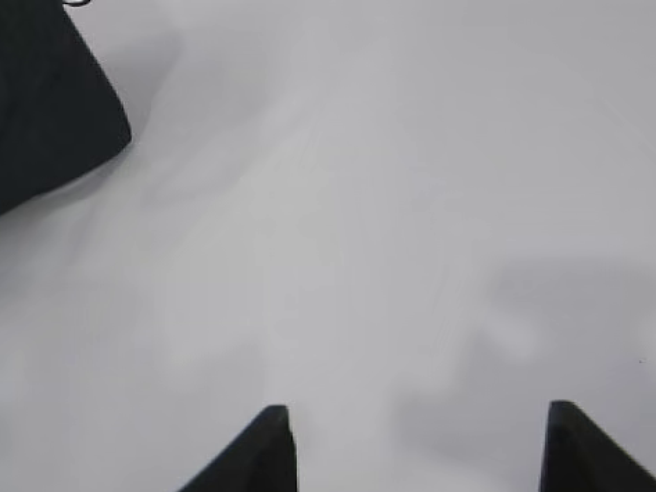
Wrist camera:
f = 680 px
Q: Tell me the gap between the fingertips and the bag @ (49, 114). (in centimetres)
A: 43.6 cm
